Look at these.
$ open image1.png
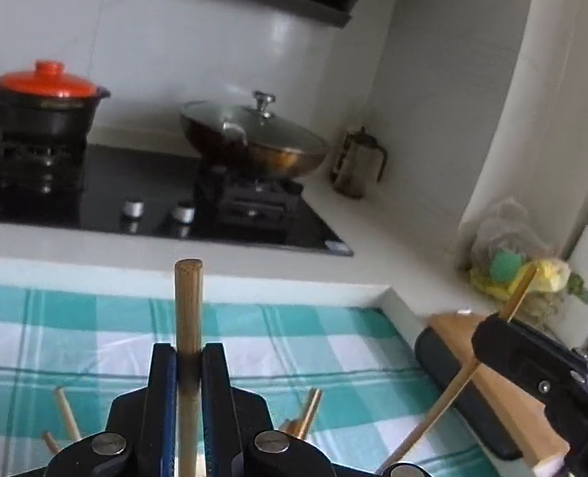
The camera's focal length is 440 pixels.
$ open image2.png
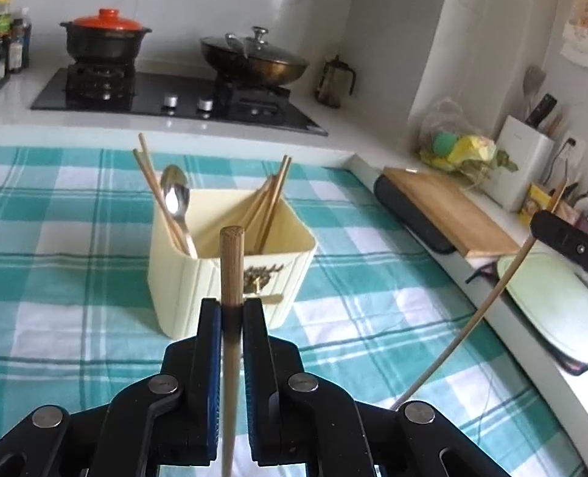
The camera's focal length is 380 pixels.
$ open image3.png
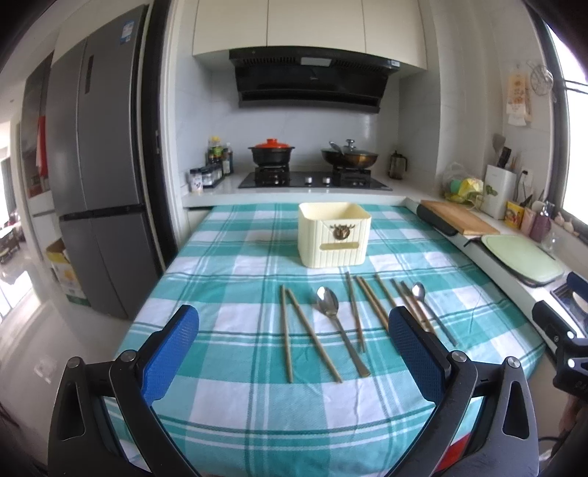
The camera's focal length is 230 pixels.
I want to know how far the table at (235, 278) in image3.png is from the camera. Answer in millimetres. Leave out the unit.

504

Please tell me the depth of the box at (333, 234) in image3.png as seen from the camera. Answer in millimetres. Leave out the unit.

503

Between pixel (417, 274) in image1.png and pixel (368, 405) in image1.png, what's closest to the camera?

pixel (368, 405) in image1.png

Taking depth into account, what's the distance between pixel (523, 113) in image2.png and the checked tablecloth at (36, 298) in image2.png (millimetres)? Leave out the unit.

1279

